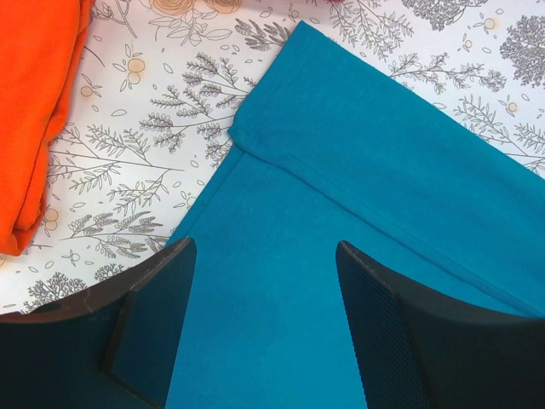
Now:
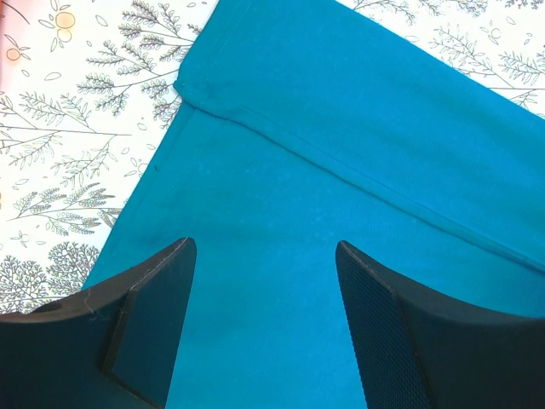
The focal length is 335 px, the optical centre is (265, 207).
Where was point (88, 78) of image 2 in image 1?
[150, 117]
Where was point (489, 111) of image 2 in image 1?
[505, 174]
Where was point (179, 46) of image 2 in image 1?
[234, 95]
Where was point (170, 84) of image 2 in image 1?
[224, 128]
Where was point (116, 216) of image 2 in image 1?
[162, 243]
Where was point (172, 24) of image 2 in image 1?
[230, 76]
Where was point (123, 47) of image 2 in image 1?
[185, 92]
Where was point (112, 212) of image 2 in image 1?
[159, 240]
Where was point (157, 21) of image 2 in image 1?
[217, 73]
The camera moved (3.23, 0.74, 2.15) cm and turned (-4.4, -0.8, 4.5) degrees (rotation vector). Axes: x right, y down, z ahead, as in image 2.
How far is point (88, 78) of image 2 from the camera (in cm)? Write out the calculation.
Same point in image 1: (150, 117)
Lens distortion: small
Without the rotation = (150, 117) rotated by (4.4, 0.8, -4.5) degrees = (145, 99)
Parallax in x = 145 - 88 = 57 px
Pixels from centre = 145 - 265 = -120 px
Depth = (focal length × move right - pixels from centre × move ahead) / parallax = (335 × 3.23 - (-120) × 2.15) / 57 = (1082.05 - (-258)) / 57 = 1340.05 / 57 = 23.5 cm
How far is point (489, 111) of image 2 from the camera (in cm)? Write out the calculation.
Same point in image 1: (505, 174)
Lens distortion: small
Without the rotation = (505, 174) rotated by (4.4, 0.8, -4.5) degrees = (511, 128)
Parallax in x = 511 - 489 = 22 px
Pixels from centre = 511 - 265 = 246 px
Depth = (focal length × move right - pixels from centre × move ahead) / parallax = (335 × 3.23 - 246 × 2.15) / 22 = (1082.05 - 528.9) / 22 = 553.15 / 22 = 25.1 cm
